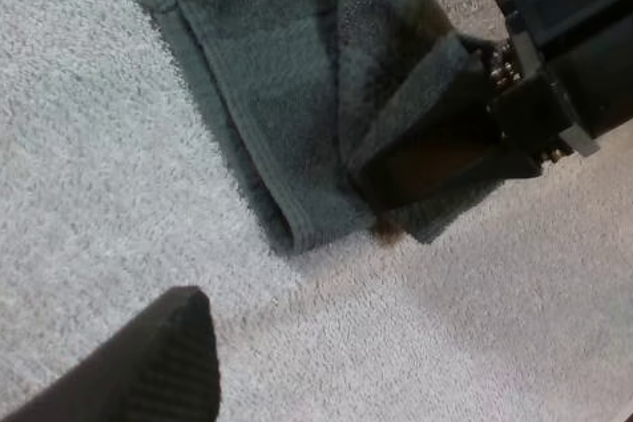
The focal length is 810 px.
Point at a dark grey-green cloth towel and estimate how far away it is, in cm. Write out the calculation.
Location: (310, 37)
Opposite edges: (207, 124), (435, 2)
Size in pixels = √((435 − 207)² + (124 − 2)²) = 259 px
Actual size ≈ 11.8 cm
Depth = focal length × actual size / size in pixels = 810 × 11.8 / 259 = 36.9 cm
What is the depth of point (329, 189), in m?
0.347
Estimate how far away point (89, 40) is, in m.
0.304
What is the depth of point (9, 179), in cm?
27.2
